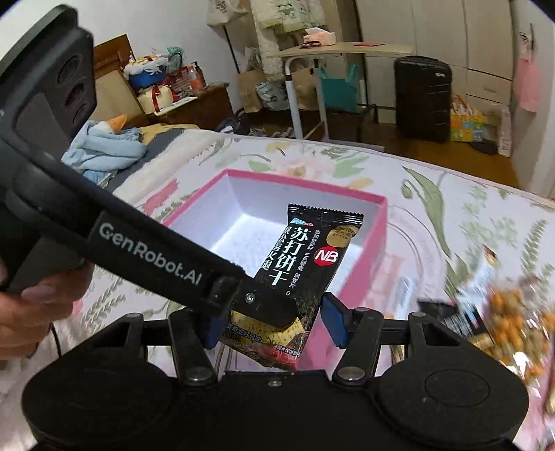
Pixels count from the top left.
### Please determine how far apart the spot at x=165, y=89 and the spot at x=185, y=349 are.
[a] 33 centimeters [b] 149 centimeters [c] 16 centimeters [d] 71 centimeters
[b] 149 centimeters

### Please determine how far apart the spot at x=310, y=168 and the spot at x=402, y=251 are.
[a] 18 centimeters [b] 30 centimeters
[b] 30 centimeters

### Please determine how far apart the spot at x=341, y=139 and the spot at x=240, y=97 are.
[a] 91 centimeters [b] 55 centimeters [c] 34 centimeters [d] 20 centimeters
[a] 91 centimeters

### So how far away from us is the spot at x=165, y=89 in this picture?
[a] 68 centimeters [b] 196 centimeters [c] 332 centimeters [d] 116 centimeters
[d] 116 centimeters

### How far away from the viewer does the spot at x=240, y=97 sit?
[a] 267 centimeters [b] 179 centimeters
[b] 179 centimeters

